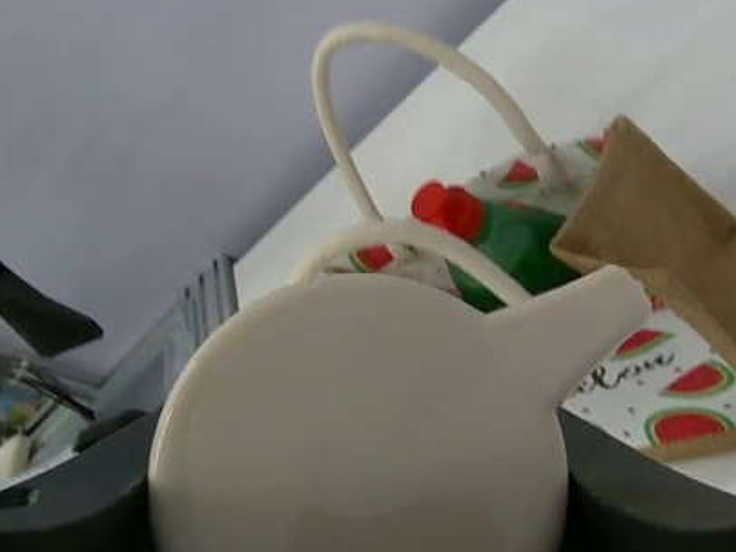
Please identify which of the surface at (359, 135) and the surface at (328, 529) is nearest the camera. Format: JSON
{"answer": "surface at (328, 529)"}
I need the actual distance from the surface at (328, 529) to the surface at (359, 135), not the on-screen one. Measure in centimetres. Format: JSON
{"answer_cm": 75.5}
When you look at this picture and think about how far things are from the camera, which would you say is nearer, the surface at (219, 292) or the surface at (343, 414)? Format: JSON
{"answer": "surface at (343, 414)"}
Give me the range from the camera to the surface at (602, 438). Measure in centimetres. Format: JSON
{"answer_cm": 11.5}
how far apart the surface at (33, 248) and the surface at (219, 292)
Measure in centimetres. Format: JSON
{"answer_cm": 21.9}
